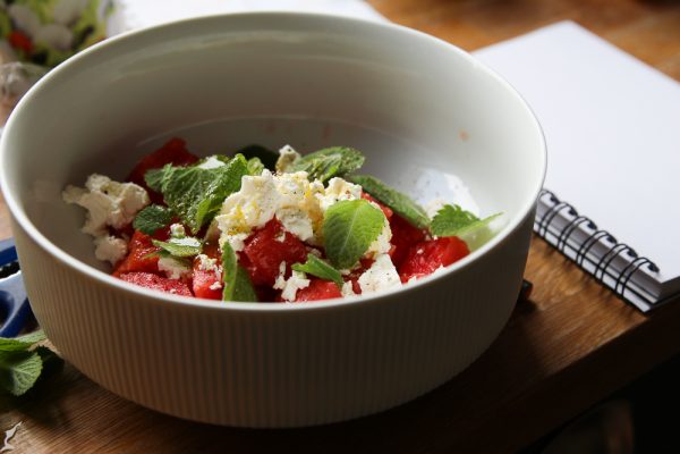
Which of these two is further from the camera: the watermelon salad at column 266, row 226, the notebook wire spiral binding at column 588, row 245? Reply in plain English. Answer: Of the watermelon salad at column 266, row 226 and the notebook wire spiral binding at column 588, row 245, the camera is farther from the notebook wire spiral binding.
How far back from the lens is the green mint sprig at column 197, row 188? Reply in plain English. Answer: The distance between the lens and the green mint sprig at column 197, row 188 is 54.2 centimeters.
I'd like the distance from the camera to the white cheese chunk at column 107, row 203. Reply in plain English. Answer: The distance between the lens and the white cheese chunk at column 107, row 203 is 54.9 centimeters.
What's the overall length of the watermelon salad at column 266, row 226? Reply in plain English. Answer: The longest measurement of the watermelon salad at column 266, row 226 is around 17.1 centimeters.
